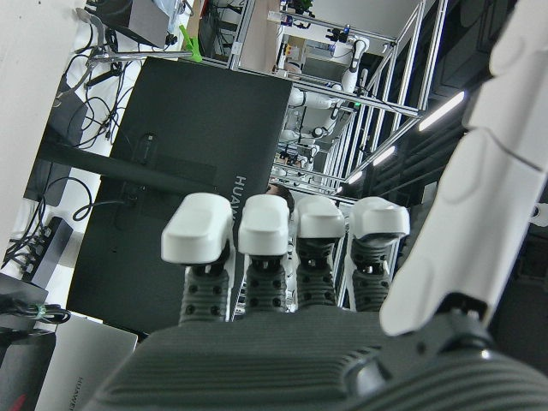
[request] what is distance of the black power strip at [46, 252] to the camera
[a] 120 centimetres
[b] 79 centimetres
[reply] b
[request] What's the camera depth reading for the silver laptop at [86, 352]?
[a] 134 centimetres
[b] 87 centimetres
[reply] b
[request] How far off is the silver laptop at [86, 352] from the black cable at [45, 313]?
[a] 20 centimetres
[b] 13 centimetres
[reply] a
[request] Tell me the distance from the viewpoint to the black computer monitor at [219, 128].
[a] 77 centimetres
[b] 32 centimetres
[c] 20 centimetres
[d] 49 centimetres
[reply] a
